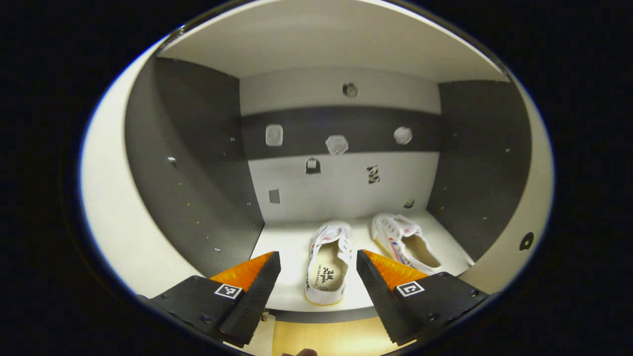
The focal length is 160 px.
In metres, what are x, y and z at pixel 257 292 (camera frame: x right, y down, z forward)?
(-0.040, 0.090, 0.076)

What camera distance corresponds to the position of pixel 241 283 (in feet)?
0.253

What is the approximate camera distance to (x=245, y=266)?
0.333 ft

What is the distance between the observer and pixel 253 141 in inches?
13.70

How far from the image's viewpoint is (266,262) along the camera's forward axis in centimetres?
11.5

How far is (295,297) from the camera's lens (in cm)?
23.2

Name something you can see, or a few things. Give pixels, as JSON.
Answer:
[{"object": "shelf", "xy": [287, 237]}]

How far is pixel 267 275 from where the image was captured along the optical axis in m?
0.106

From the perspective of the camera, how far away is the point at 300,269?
30.7 cm

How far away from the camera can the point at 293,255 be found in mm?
345

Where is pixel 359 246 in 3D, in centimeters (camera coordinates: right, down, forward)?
(10.8, 19.1, 34.9)
